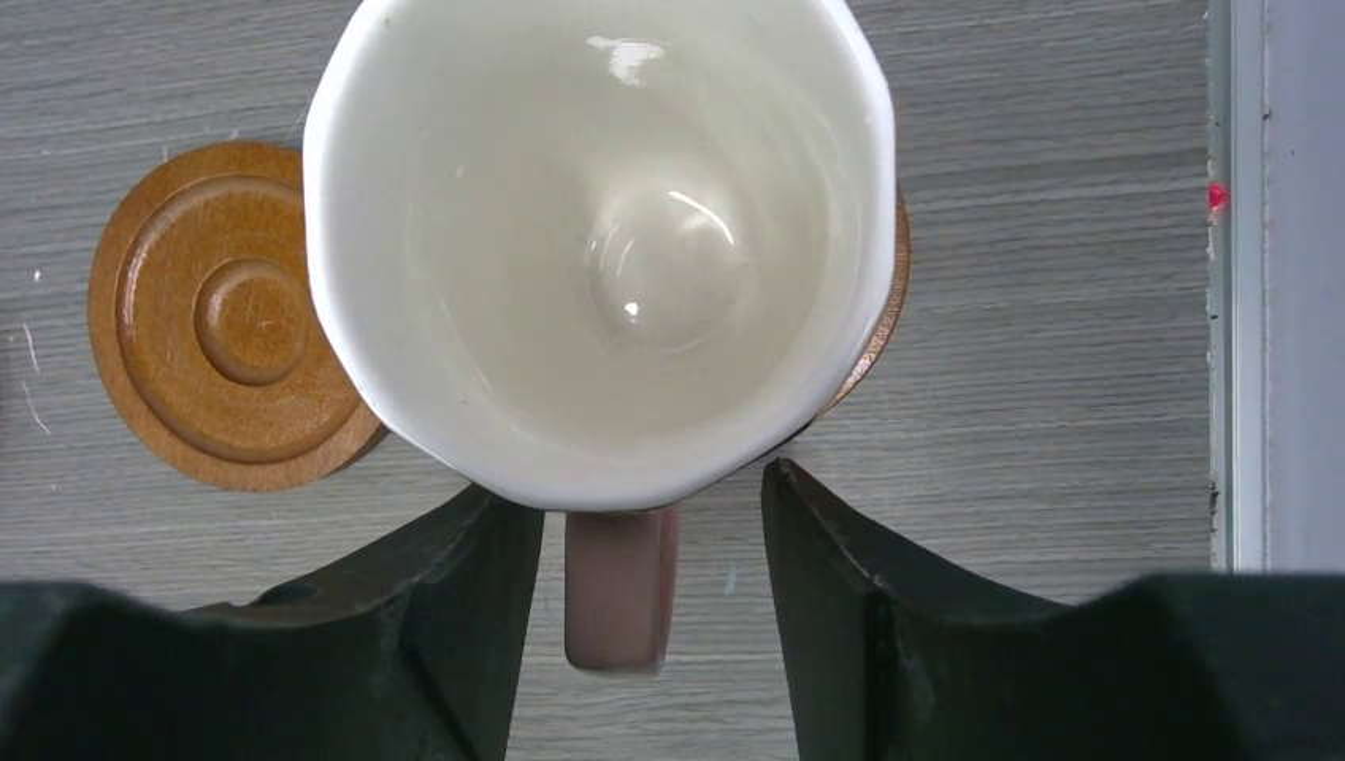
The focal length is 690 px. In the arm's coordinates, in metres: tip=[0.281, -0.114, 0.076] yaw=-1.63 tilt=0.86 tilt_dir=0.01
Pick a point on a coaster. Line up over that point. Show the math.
Coaster: pixel (226, 384)
Spot straight below the gripper: (650, 472)
Gap right in the picture ≈ -0.142 m
Gap up in the picture ≈ 0.018 m
Picture right, in the arm's axes = (cos(yaw), sin(yaw)) = (cos(-1.63), sin(-1.63)) = (-0.059, -0.998)
Picture up, in the arm's axes = (-sin(yaw), cos(yaw)) = (0.998, -0.059)
Move = gap right × picture right + gap up × picture up = -0.142 × (-0.059, -0.998) + 0.018 × (0.998, -0.059) = (0.026, 0.141) m
Goal = tip + move = (0.281, -0.114) + (0.026, 0.141) = (0.307, 0.027) m
Distance to move = √(0.026² + 0.141²) = 0.143 m
Lined up to begin with (within 0.02 m)? 0.143 ≥ 0.02, so no
